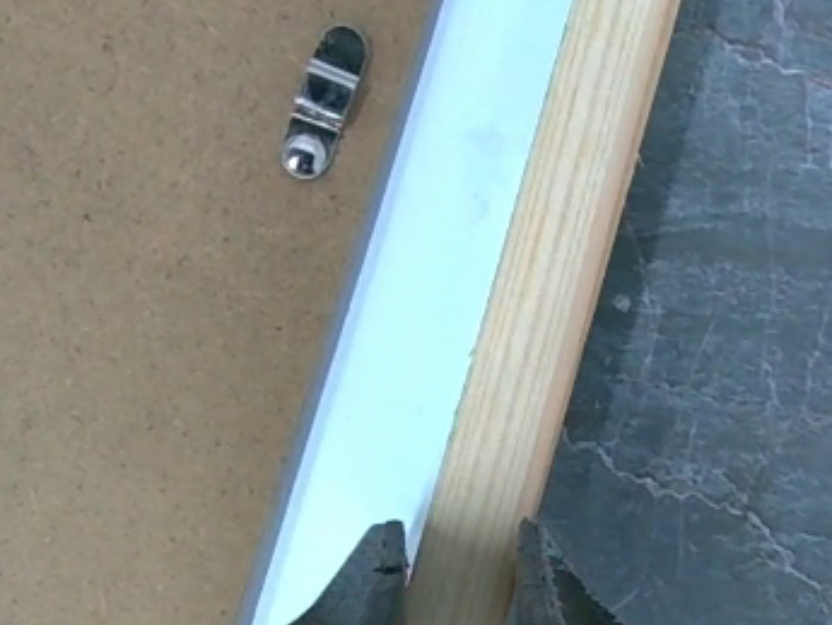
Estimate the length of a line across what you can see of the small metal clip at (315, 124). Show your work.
Real size ≈ 2.5 cm
Opposite edges: (296, 177), (351, 30)
Apparent size = √((351 − 296)² + (177 − 30)²) = 157 px
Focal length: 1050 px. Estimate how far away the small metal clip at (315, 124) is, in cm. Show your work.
Depth = focal length × real size / apparent size = 1050 × 2.5 / 157 = 16.7 cm
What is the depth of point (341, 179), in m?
0.169
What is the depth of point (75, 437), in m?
0.170
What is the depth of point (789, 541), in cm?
16.8
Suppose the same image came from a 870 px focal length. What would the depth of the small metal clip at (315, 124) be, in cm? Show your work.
Depth = focal length × real size / apparent size = 870 × 2.5 / 157 = 13.9 cm
